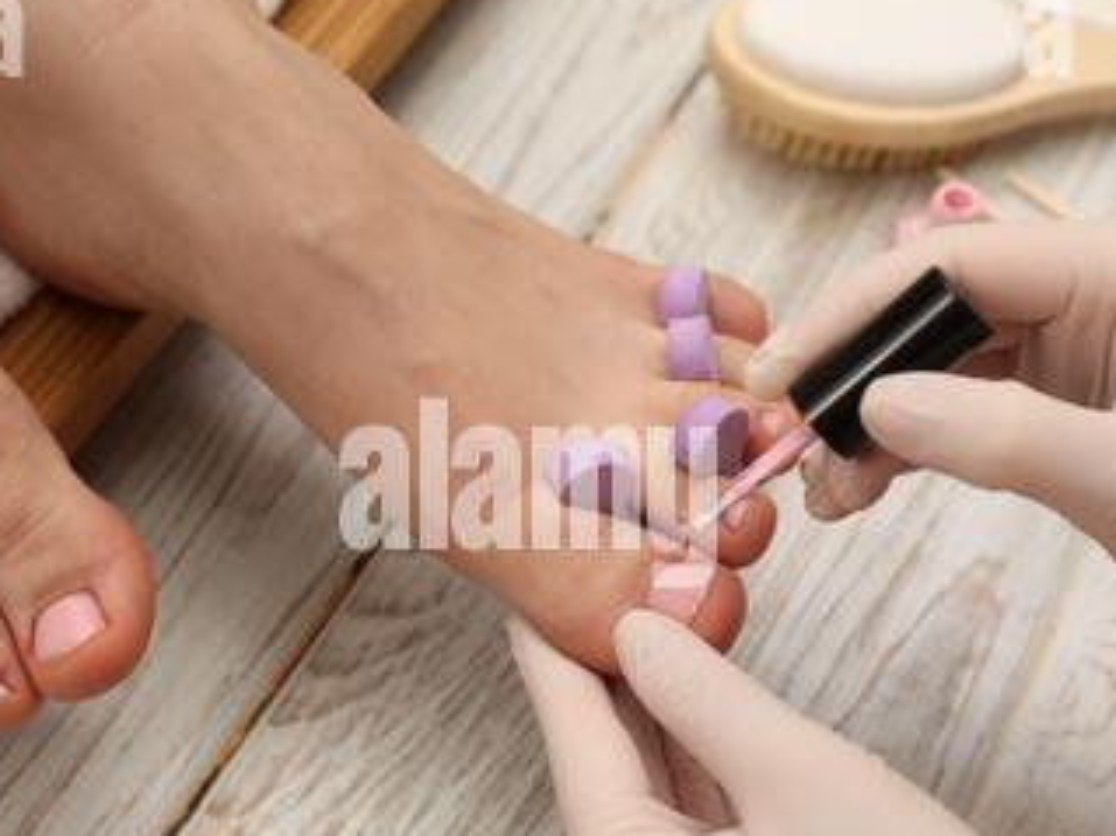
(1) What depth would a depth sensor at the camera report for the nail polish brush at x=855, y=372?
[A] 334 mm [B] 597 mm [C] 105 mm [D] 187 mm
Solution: [B] 597 mm
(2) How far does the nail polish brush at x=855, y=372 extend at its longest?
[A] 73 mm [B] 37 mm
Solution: [A] 73 mm
